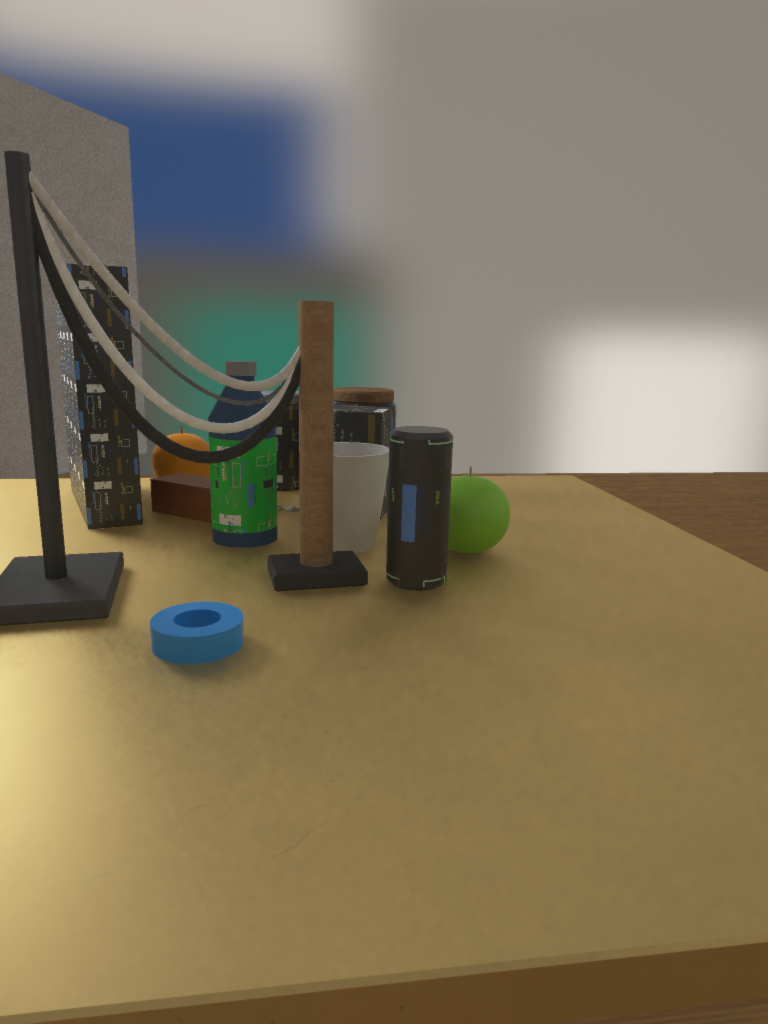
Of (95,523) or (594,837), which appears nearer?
(594,837)

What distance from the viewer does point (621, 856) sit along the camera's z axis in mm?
304

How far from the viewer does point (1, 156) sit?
4.403 meters

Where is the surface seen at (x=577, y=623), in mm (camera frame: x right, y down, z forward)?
(147, 85, 548)

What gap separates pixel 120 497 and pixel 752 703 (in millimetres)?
623

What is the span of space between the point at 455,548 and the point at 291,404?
35.6 cm

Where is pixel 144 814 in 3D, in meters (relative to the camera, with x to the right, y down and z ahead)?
(-0.108, 0.136, 0.323)

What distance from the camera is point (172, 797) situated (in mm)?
335

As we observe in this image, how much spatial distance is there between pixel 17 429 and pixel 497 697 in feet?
16.394

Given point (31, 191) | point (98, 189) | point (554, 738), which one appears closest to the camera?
point (554, 738)

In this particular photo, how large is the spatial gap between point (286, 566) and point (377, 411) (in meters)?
0.262

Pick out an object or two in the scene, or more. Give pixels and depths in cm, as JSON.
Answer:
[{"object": "box", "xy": [97, 416], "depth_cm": 74.4}, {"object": "bottle", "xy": [243, 475], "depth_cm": 69.9}]

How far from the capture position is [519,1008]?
25.5 centimetres

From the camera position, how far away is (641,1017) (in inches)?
44.76

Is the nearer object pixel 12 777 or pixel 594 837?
pixel 594 837

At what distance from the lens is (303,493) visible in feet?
1.987

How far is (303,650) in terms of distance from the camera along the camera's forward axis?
1.611 feet

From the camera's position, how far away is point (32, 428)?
543mm
